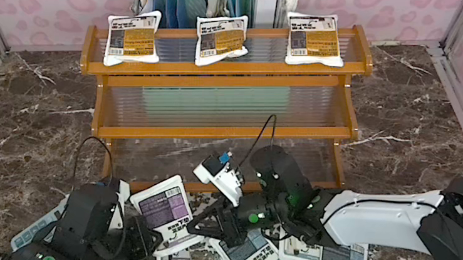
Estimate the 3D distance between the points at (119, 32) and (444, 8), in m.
0.860
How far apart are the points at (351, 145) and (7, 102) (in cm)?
81.1
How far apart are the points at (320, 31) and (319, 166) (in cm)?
33.8
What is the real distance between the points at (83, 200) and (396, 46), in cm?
95.3
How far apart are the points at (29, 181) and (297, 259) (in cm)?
56.9
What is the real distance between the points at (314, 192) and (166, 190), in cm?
26.7
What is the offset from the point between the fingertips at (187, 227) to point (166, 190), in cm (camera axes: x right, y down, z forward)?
-3.9, -5.7, 2.7
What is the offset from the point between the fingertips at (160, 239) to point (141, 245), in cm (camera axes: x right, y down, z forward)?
-2.1, -2.3, -10.1
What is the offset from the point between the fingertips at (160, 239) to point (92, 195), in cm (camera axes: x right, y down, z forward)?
-7.9, -11.6, -17.0
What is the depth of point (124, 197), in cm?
77.7
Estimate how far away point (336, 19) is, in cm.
84.6
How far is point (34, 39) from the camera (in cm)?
127.1
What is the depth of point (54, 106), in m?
1.124
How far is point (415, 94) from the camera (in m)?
1.138
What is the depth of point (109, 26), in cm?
83.5
